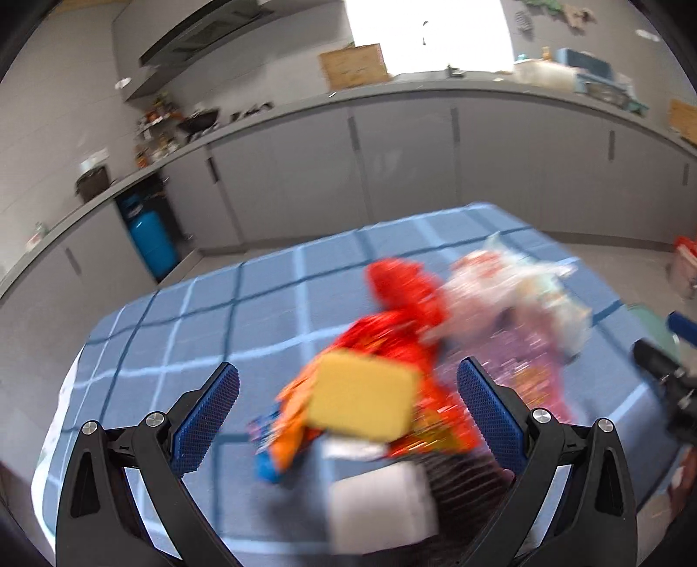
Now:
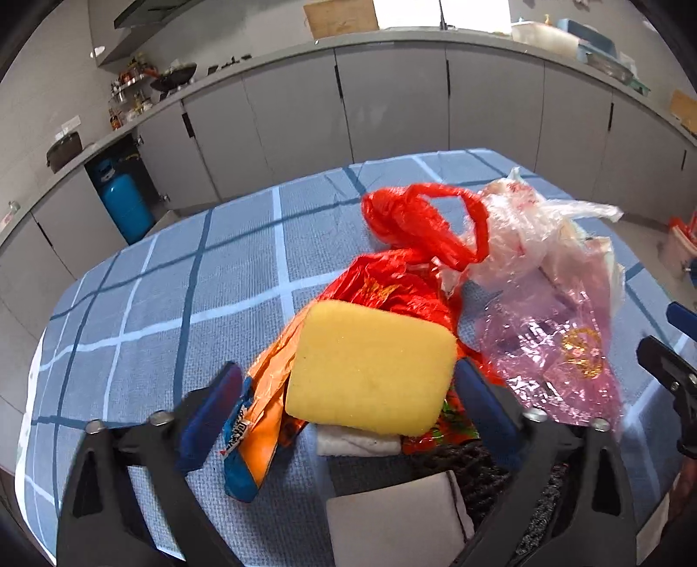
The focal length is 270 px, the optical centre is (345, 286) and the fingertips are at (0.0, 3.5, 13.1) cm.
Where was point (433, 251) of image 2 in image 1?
[415, 312]
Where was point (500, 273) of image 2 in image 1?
[466, 328]
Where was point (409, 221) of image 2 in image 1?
[398, 290]
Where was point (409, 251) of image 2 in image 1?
[397, 312]
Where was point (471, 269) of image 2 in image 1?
[442, 326]
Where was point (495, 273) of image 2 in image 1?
[459, 328]
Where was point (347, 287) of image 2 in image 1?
[351, 339]
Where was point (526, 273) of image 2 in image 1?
[487, 326]
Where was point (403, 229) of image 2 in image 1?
[394, 295]
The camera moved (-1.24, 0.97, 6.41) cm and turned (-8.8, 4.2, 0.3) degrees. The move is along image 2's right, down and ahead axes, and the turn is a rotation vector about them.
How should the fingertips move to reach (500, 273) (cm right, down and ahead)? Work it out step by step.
In image 1: (466, 328)
Lens distortion: too large to triangulate
Depth ≈ 13.8 cm
Right of the camera ≈ 9.0 cm
Down from the camera ≈ -0.7 cm
Offset = (right, down, depth) − fingertips = (9.0, -0.7, 13.8) − (0.0, 3.5, 13.1) = (9.0, -4.2, 0.7) cm
Between the fingers? no
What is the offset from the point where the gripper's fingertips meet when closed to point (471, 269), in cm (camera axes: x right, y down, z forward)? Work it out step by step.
In image 1: (442, 326)
Lens distortion: small
Corrected for the turn = (442, 326) rotated by (8.8, -4.2, -0.3) degrees = (419, 283)
Shift in x = 419 − 471 = -52 px
Pixels from centre = 419 − 345 = 74 px
Depth = (focal length × move right − pixels from centre × move ahead) ÷ shift = (270 × (-1.24) − 74 × 6.41) ÷ (-52) = (-334.8 − 474.34) ÷ (-52) = -809.14 ÷ (-52) = 15.6 cm
Right of the camera ≈ 7.9 cm
Down from the camera ≈ -1.1 cm
Offset = (right, down, depth) − fingertips = (7.9, -1.1, 15.6) − (0.0, 3.5, 13.1) = (7.9, -4.6, 2.5) cm
Between the fingers? no
